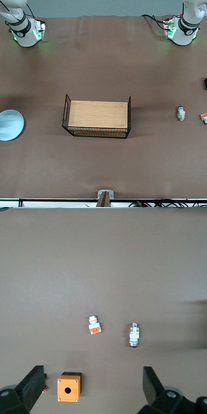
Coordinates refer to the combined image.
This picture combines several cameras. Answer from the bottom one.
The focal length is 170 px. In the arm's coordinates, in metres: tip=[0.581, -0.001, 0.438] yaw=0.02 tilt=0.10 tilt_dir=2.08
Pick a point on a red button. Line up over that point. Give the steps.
Red button: at (134, 335)
Going straight down, the gripper lands at: (107, 330)
Error right in the image: about 0.090 m
Error up in the image: about -0.014 m
Image right, in the arm's axes = (cos(yaw), sin(yaw)) = (cos(0.02), sin(0.02)) = (1.000, 0.020)
Image up, in the arm's axes = (-sin(yaw), cos(yaw)) = (-0.020, 1.000)
Move = error right * image right + error up * image up = 0.090 * (1.000, 0.020) + (-0.014) * (-0.020, 1.000) = (0.090, -0.012) m
New position = tip + move = (0.581, -0.001) + (0.090, -0.012) = (0.671, -0.013) m
Length of the move = sqrt(0.090^2 + (-0.012)^2) = 0.091 m
Lined up before moving (within 0.02 m)? 0.091 >= 0.02, so no
